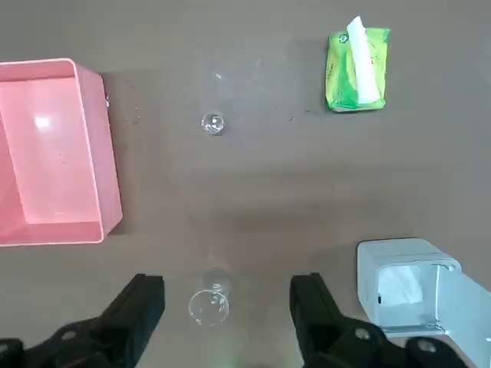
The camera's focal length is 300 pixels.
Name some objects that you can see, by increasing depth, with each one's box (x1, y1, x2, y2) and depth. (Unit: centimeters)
1. green tissue pack: [325, 28, 390, 112]; 51.8 cm
2. clear glass ball: [201, 112, 224, 135]; 58.9 cm
3. light blue plastic box: [358, 238, 491, 367]; 62.2 cm
4. pink plastic bin: [0, 59, 122, 246]; 62.4 cm
5. clear plastic cup: [189, 268, 230, 327]; 67.7 cm

